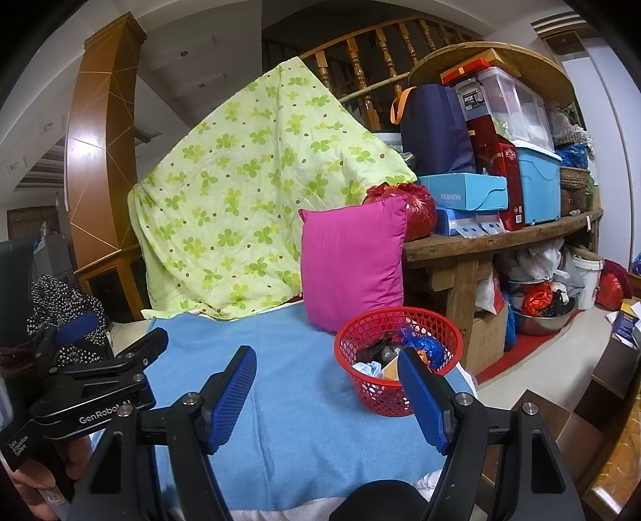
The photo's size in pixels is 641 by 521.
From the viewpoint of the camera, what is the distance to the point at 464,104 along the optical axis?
2.410 feet

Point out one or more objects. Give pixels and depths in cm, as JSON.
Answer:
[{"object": "blue towel", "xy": [305, 401], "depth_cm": 49.7}]

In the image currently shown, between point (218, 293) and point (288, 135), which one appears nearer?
point (288, 135)

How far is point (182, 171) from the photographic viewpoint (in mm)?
1107

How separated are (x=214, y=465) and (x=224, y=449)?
0.153 ft

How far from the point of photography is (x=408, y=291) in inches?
43.68

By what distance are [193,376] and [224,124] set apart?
1.27m

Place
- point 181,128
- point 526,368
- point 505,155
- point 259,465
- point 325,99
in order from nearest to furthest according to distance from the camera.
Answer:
point 259,465
point 505,155
point 526,368
point 325,99
point 181,128

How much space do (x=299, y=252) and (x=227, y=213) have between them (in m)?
0.45

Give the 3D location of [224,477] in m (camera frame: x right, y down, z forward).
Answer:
(-0.178, 0.345, 0.309)

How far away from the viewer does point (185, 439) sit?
6.2cm

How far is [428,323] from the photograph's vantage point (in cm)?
50.4

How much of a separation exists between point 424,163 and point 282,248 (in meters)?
0.79

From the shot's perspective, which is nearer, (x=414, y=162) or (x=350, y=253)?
(x=350, y=253)

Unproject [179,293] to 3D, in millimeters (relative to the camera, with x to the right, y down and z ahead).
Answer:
(-793, 53, 1186)

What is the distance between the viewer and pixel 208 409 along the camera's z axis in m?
0.08

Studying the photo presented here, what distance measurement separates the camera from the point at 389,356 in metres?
0.45

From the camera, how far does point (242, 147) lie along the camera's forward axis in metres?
1.14
